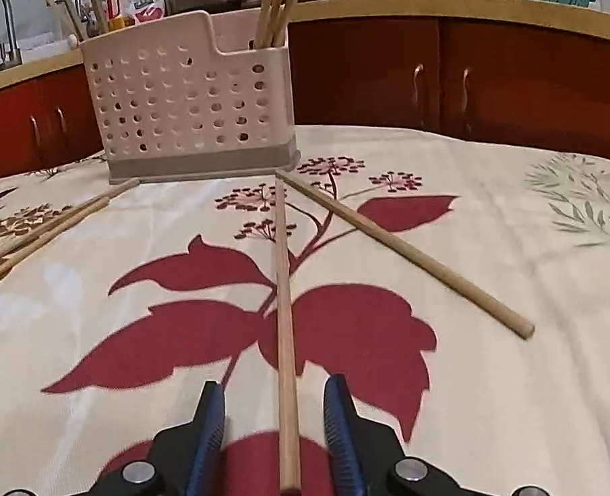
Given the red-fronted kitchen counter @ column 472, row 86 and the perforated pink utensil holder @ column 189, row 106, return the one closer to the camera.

Looks like the perforated pink utensil holder.

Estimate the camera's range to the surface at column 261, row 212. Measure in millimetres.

275 millimetres, roughly.

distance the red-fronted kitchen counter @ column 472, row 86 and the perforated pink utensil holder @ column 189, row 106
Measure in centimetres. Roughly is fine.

46 centimetres or so.

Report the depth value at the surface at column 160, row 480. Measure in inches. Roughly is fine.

Close to 3 inches.

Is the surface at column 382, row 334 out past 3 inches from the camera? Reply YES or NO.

YES.

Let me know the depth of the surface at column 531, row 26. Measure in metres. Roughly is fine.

The surface at column 531, row 26 sits about 0.47 metres away.

